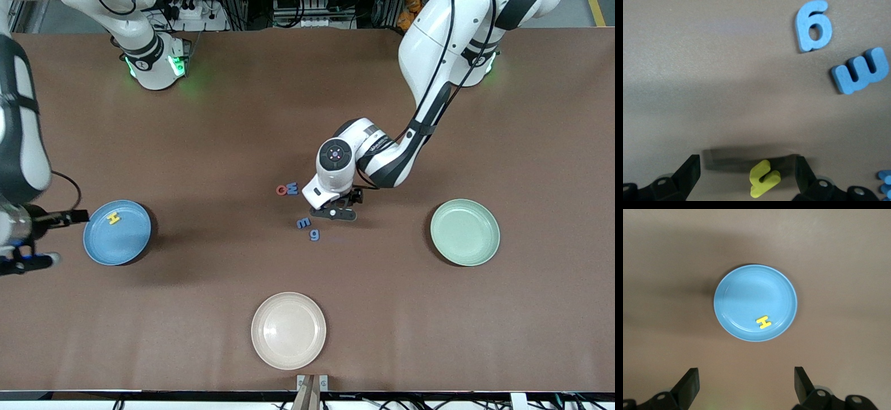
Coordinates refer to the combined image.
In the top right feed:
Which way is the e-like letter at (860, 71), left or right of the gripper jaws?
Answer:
right
